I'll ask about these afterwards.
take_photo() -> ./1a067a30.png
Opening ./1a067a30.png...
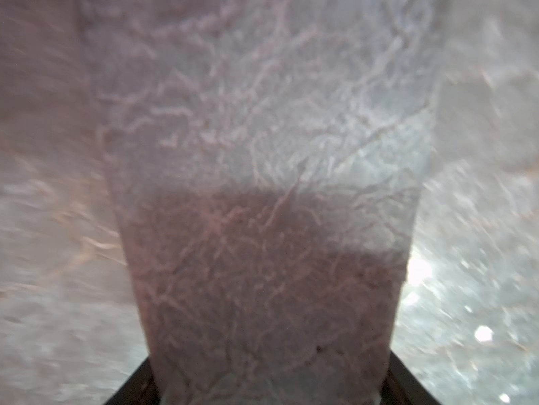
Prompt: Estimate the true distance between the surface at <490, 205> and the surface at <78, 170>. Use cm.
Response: The direct distance between the surface at <490, 205> and the surface at <78, 170> works out to 17 cm.

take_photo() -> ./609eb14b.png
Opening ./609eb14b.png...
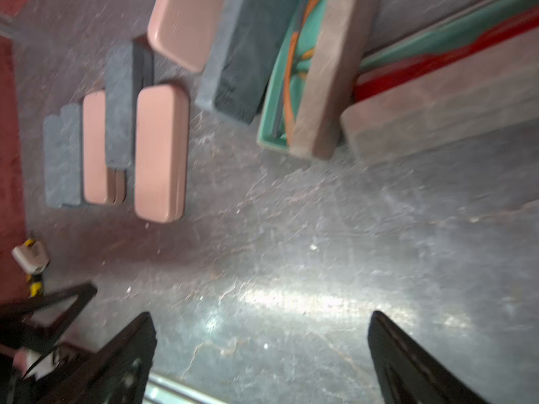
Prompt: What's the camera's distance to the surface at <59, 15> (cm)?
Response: Along the camera's viewing axis, the surface at <59, 15> is 43 cm out.

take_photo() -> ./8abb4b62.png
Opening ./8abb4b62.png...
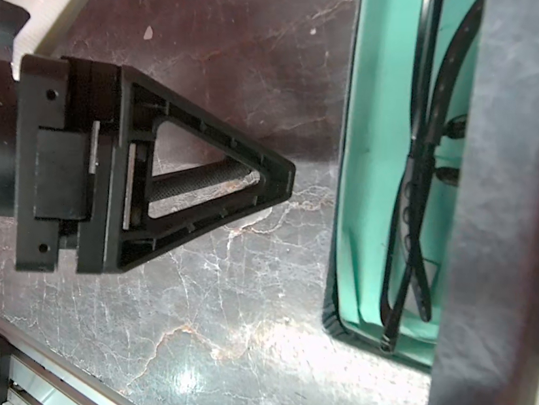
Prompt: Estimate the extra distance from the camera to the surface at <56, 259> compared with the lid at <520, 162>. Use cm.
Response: How much farther the surface at <56, 259> is than the lid at <520, 162> from the camera: 5 cm.

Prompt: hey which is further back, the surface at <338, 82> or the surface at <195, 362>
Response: Comparing the surface at <338, 82> with the surface at <195, 362>, the object at greater depth is the surface at <195, 362>.

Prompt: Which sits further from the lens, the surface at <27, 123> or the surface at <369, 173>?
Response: Between the surface at <369, 173> and the surface at <27, 123>, the greater distance from the camera belongs to the surface at <369, 173>.

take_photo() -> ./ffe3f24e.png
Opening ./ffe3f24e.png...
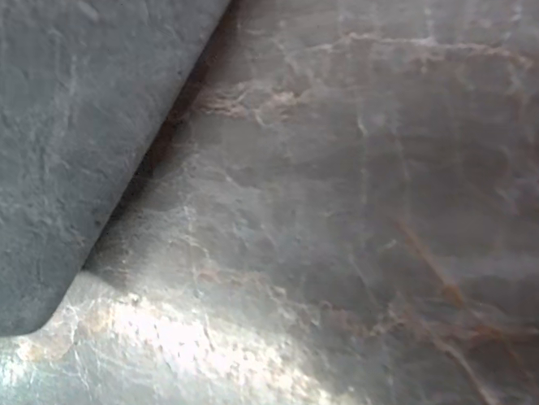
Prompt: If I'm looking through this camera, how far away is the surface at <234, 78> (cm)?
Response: The depth of the surface at <234, 78> is 16 cm.

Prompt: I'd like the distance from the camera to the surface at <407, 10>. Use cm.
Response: The camera depth at the surface at <407, 10> is 15 cm.

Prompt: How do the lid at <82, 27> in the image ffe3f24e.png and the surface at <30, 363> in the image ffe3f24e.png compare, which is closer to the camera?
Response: For the lid at <82, 27> in the image ffe3f24e.png versus the surface at <30, 363> in the image ffe3f24e.png, closer to the camera is the lid at <82, 27> in the image ffe3f24e.png.

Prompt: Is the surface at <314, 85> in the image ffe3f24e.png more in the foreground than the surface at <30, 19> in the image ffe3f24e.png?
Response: no

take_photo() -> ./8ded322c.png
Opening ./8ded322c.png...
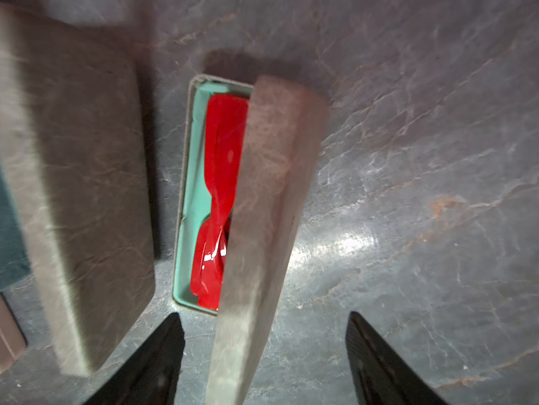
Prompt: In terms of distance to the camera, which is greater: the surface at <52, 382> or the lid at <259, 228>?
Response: Comparing the surface at <52, 382> with the lid at <259, 228>, the object at greater depth is the surface at <52, 382>.

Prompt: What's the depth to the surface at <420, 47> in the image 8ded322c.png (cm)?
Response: Seen from the camera, the surface at <420, 47> in the image 8ded322c.png lies at a depth of 13 cm.

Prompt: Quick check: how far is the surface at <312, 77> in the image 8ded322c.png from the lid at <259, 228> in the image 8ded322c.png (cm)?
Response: The distance of the surface at <312, 77> in the image 8ded322c.png from the lid at <259, 228> in the image 8ded322c.png is about 10 cm.

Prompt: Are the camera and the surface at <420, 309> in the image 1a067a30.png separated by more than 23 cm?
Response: no

